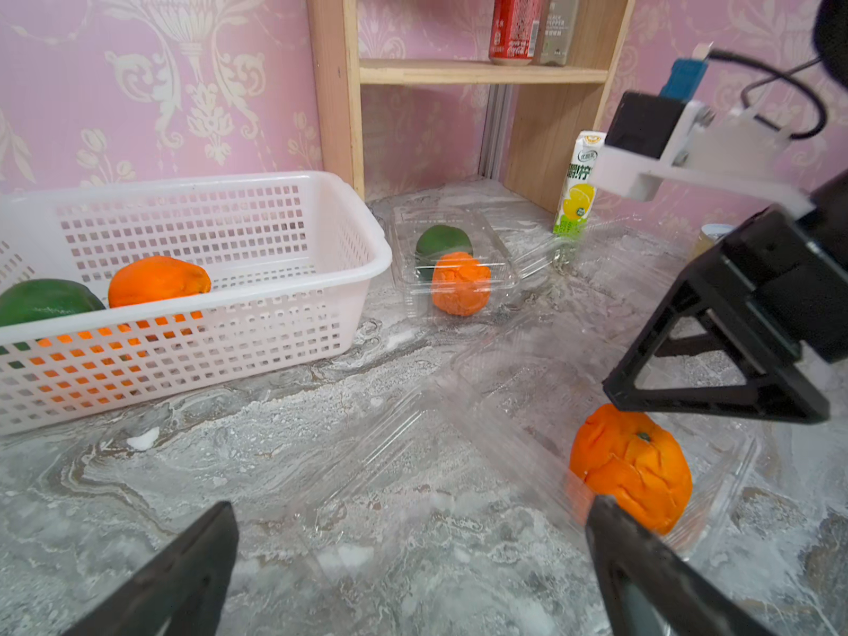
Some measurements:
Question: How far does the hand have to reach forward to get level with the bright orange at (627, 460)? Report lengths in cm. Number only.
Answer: 8.3

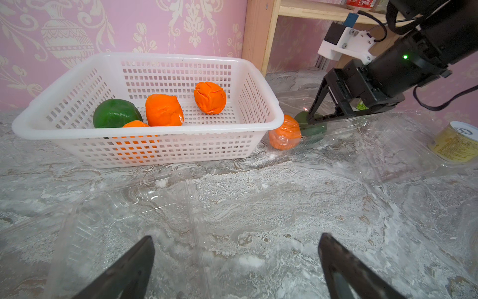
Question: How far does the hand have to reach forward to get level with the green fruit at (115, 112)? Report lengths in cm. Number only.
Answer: 22.0

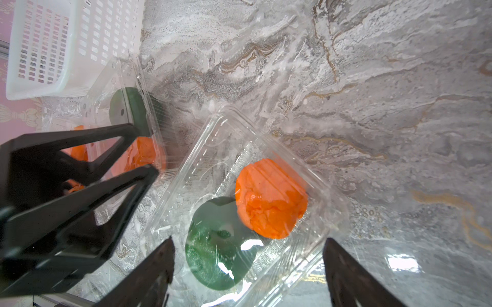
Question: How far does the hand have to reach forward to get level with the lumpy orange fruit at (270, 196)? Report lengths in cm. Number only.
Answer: 4.4

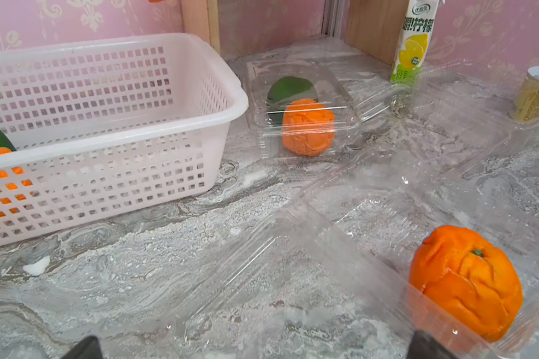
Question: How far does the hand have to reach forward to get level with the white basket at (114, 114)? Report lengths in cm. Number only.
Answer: 38.1

